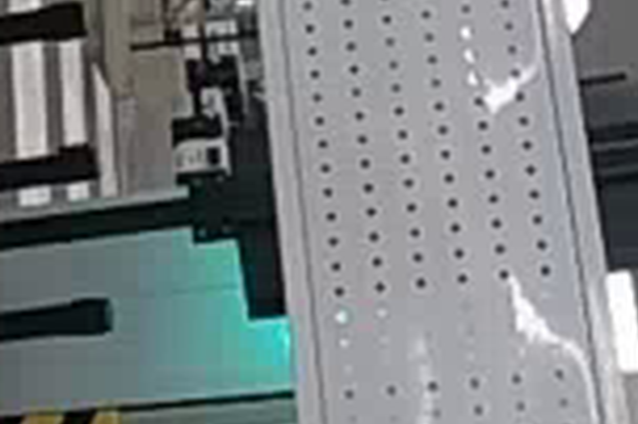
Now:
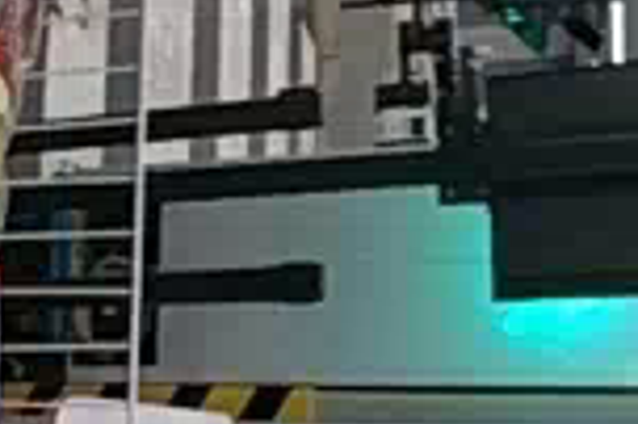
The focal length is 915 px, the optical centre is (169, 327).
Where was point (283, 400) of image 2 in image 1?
[90, 423]
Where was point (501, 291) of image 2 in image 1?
[255, 312]
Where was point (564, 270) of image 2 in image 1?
hidden
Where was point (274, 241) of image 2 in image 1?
[64, 282]
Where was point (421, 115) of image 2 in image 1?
[216, 145]
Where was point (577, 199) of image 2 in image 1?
hidden
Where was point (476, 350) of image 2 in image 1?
[254, 362]
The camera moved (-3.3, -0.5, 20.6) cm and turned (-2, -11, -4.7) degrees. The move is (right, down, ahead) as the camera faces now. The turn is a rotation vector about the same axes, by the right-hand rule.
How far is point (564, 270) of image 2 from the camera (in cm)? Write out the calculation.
Same point in image 1: hidden, so can't triangulate
Depth by eye: about 128.9 cm
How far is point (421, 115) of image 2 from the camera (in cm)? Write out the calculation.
Same point in image 1: (216, 145)
Lens distortion: small
With the camera's turn undone = (216, 145) rotated by (2, 11, 4.7) degrees = (414, 117)
Disparity in x = 414 - 421 = -7 px, too small to triangulate
Depth by eye: about 890.0 cm
